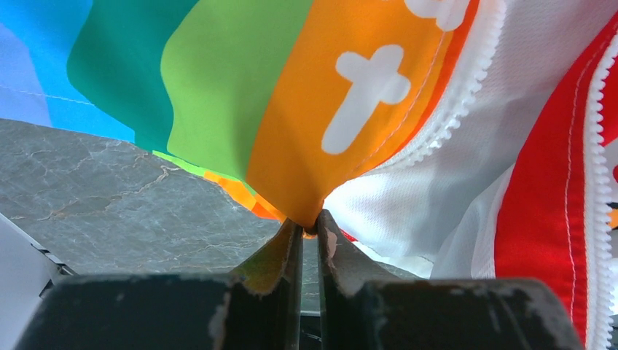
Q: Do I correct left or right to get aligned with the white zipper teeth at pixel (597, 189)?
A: right
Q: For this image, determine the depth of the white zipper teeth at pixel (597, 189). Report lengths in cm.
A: 11.4
